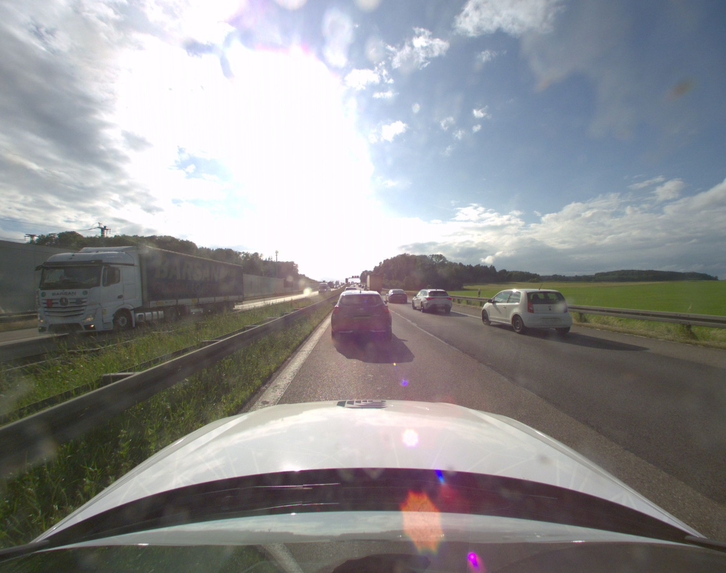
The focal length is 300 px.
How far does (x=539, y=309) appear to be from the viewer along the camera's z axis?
945 cm

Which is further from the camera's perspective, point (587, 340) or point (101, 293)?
point (101, 293)

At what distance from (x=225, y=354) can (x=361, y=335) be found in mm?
5169

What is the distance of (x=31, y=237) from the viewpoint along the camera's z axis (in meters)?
53.8

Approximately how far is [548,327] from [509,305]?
1396 millimetres

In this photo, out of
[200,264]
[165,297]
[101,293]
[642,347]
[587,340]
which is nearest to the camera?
[642,347]

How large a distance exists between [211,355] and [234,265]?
78.0 ft

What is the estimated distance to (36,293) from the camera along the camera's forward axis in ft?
75.7

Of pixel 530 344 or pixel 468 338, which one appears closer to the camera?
pixel 530 344

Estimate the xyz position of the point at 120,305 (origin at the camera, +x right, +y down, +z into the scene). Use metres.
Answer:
(-11.05, 0.85, 13.41)

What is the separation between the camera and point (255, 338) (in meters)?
6.31

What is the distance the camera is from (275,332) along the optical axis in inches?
329

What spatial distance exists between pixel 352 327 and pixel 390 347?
121 cm

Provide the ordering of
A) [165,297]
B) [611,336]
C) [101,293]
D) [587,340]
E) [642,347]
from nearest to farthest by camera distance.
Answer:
[642,347]
[587,340]
[611,336]
[101,293]
[165,297]

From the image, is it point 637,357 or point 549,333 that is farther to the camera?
point 549,333

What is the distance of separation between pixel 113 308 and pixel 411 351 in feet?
45.7

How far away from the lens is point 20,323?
53.4 ft

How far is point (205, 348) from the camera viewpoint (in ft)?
13.5

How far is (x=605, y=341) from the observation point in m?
8.41

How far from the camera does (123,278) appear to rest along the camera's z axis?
15.5 metres

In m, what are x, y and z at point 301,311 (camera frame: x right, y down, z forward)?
(-2.50, 1.01, 12.12)

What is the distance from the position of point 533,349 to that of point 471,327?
408 cm

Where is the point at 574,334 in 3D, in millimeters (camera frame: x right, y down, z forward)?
(6625, 1493, 9546)
